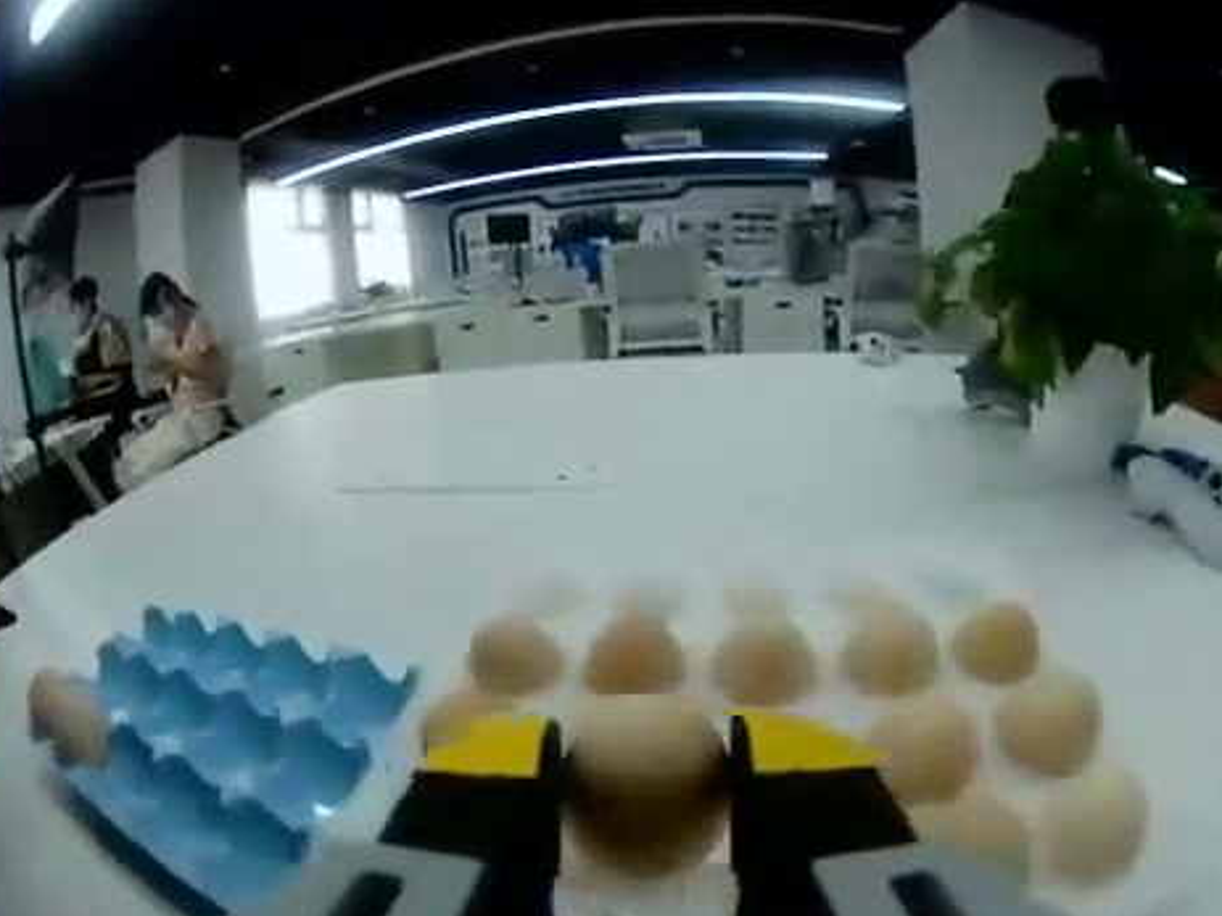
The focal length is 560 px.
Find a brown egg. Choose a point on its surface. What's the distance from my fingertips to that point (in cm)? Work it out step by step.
Where the fingertips would meet: pixel (692, 686), depth ≈ 12.8 cm
Brown egg: pixel (634, 658), depth ≈ 20.6 cm
Ahead = object depth − fingertip depth = 20.6 − 12.8 = 7.8 cm
Right of the fingertips ≈ -1.6 cm
Down from the fingertips ≈ 2.2 cm
Total distance = √(ahead² + right² + down²) = √(7.8² + (-1.6)² + 2.2²) = 8.3 cm
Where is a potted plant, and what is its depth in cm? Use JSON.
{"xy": [1099, 236], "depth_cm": 32.7}
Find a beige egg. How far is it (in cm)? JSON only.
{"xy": [998, 645], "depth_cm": 18.1}
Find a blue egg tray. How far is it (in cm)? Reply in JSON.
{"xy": [244, 737], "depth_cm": 17.8}
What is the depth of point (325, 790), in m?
0.161
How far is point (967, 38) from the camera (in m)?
1.998
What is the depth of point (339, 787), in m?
0.164
